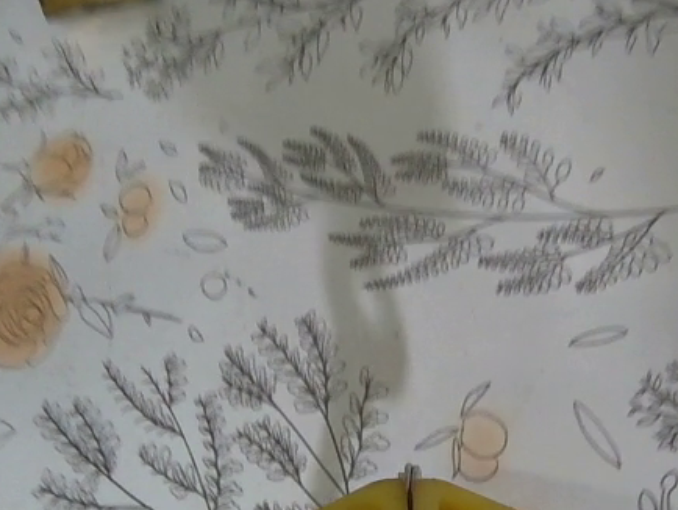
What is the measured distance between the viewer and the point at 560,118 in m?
0.126

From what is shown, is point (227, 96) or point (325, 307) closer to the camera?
point (325, 307)

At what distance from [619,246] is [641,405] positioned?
0.031 metres

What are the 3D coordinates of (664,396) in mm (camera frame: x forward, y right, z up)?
(107, 61, -26)

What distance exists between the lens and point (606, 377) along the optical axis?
0.112 m

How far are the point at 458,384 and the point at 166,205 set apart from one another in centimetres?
8.2

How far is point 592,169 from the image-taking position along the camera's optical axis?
0.121 meters

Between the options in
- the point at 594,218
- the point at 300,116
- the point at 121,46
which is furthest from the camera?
the point at 121,46

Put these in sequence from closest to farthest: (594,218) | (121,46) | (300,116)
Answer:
1. (594,218)
2. (300,116)
3. (121,46)

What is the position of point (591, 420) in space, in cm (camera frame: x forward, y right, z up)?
(11.1, 4.8, -3.1)

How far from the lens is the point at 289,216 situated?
14.2cm

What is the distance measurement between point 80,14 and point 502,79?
11.8cm

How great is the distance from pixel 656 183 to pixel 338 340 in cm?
7.3

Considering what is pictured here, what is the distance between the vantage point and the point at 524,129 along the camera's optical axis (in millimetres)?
128

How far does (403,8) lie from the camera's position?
144 millimetres

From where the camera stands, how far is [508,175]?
127 mm

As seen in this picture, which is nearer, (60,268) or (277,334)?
(277,334)

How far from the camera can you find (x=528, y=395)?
116 millimetres

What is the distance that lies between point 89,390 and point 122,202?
46 mm

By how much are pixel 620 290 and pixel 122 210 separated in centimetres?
11.8

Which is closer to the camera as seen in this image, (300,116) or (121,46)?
(300,116)

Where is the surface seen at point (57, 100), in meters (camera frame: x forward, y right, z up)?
(0.172, -0.075, 0.041)

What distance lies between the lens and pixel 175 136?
157 mm
